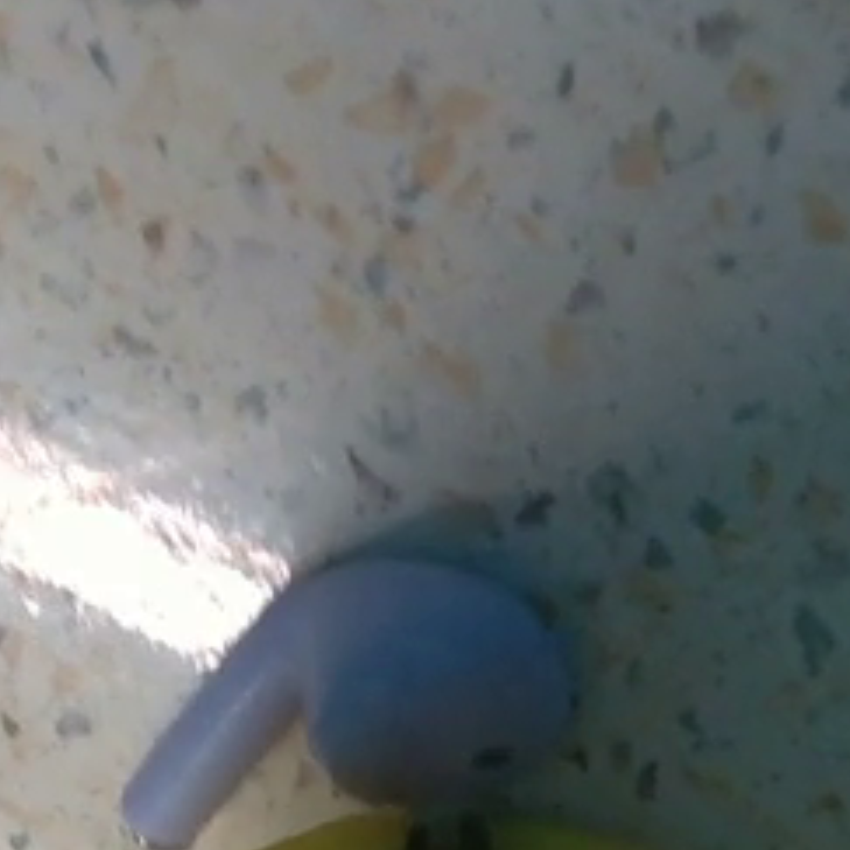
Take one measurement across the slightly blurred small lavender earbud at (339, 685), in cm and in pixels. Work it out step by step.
Physical size ≈ 1.6 cm
Opposite edges: (320, 563), (357, 798)
Size in pixels = √((357 - 320)² + (798 - 563)²) = 238 px
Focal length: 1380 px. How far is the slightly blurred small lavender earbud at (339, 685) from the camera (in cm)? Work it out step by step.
Depth = focal length · physical size / size in pixels = 1380 · 1.6 / 238 = 9.3 cm
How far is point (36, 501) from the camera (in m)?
0.094
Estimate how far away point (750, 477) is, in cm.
8.2
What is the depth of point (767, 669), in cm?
8.5
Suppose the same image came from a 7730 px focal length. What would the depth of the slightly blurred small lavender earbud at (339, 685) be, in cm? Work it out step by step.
Depth = focal length · physical size / size in pixels = 7730 · 1.6 / 238 = 52.0 cm
